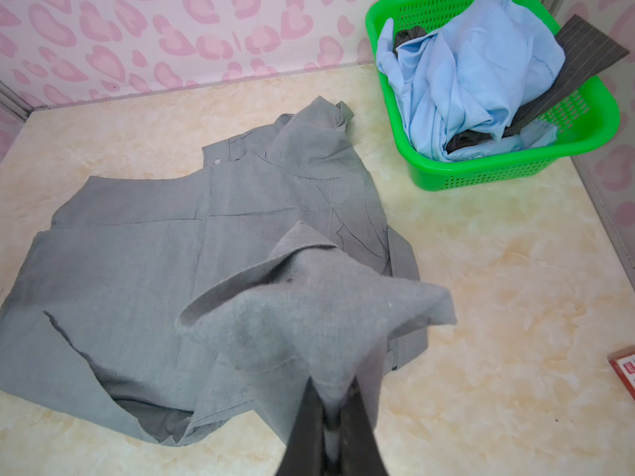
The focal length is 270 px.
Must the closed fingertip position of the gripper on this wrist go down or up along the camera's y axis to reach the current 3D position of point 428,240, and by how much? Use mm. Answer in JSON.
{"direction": "up", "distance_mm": 48}

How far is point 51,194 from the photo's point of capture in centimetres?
54.9

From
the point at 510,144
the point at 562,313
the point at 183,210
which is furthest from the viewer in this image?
the point at 183,210

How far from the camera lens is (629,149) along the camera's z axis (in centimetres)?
36.4

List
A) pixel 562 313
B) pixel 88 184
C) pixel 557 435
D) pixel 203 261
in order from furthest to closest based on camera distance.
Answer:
1. pixel 88 184
2. pixel 203 261
3. pixel 562 313
4. pixel 557 435

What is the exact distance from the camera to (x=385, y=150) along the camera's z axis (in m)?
0.458

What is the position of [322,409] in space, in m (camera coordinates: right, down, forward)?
(0.001, 0.046, 0.076)

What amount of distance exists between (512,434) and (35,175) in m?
0.909

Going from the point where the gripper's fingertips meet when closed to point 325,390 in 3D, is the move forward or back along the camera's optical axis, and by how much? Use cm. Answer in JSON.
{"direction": "back", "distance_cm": 1.7}

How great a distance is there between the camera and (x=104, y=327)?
1.340 feet

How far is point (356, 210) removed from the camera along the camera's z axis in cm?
41.3

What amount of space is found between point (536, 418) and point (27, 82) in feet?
3.690

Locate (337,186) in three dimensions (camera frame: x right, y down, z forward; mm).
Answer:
(35, -79, 440)

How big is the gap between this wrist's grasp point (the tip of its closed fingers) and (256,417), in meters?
0.288

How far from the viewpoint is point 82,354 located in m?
0.398

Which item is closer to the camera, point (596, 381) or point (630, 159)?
point (596, 381)

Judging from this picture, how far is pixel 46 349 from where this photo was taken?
40.8 cm

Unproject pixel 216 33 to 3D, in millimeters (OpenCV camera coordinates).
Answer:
(-203, -391, 555)

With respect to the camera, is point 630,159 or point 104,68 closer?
point 630,159

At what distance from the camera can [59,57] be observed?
0.608 meters

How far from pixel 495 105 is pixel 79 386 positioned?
0.614 meters

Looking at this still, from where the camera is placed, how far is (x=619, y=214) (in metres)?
0.382

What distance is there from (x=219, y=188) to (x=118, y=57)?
1.330 feet

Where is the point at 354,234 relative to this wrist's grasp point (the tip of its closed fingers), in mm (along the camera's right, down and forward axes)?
(52, -55, 299)

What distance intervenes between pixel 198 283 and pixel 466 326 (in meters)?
0.377

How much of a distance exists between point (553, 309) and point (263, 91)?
1.998 feet

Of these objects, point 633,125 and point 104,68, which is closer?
point 633,125
